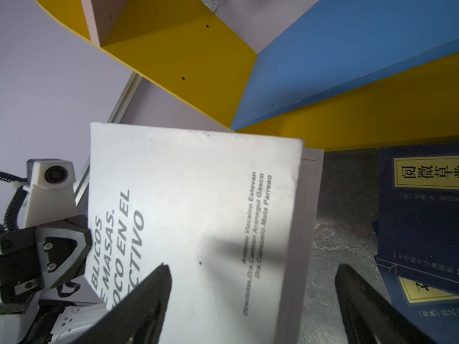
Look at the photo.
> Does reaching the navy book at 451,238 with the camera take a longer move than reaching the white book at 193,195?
yes
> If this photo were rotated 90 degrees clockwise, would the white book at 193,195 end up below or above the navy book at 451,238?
above
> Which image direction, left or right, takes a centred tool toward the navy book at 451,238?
right
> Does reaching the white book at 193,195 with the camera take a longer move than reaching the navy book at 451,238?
no
